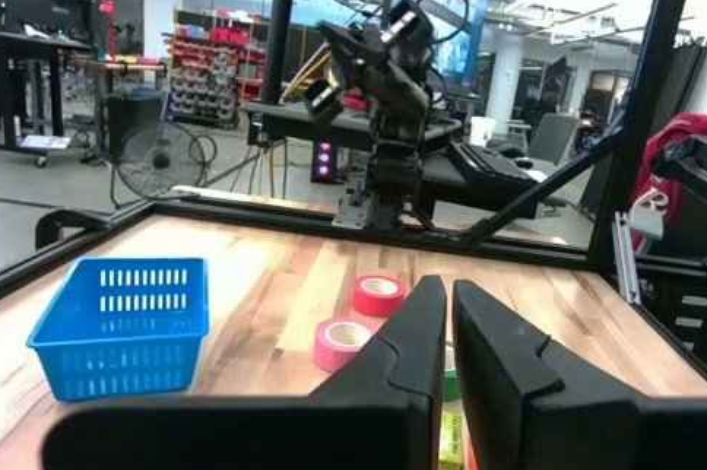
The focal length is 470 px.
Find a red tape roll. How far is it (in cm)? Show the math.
Location: (377, 298)
Edge pixels: (375, 316), (380, 277)
Span in the image = √((380 − 375)² + (316 − 277)²) = 39 px
Actual span ≈ 5.1 cm
Distance = focal length × actual span ÷ span in the image = 470 × 5.1 ÷ 39 = 61.5 cm
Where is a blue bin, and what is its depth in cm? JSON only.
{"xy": [98, 352], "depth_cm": 35.1}
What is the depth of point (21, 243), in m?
2.36
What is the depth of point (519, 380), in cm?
6.3
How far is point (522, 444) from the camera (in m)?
0.06
